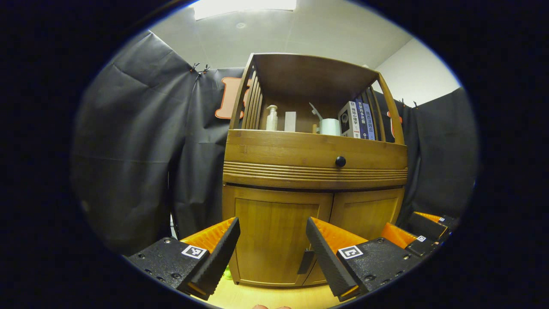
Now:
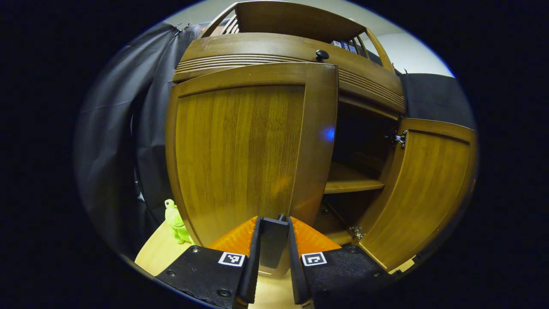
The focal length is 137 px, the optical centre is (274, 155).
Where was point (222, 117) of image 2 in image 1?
[290, 215]
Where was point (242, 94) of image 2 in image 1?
[299, 206]
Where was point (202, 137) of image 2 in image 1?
[280, 222]
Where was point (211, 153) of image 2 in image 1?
[284, 228]
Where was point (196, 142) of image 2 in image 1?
[276, 223]
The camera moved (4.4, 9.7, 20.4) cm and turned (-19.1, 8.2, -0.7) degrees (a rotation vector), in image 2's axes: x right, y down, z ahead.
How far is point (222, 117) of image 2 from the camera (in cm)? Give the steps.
In image 1: (290, 215)
Lens distortion: too large to triangulate
Estimated depth ≈ 12.6 cm
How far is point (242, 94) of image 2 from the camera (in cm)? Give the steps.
In image 1: (299, 206)
Lens distortion: too large to triangulate
Estimated depth ≈ 11.8 cm
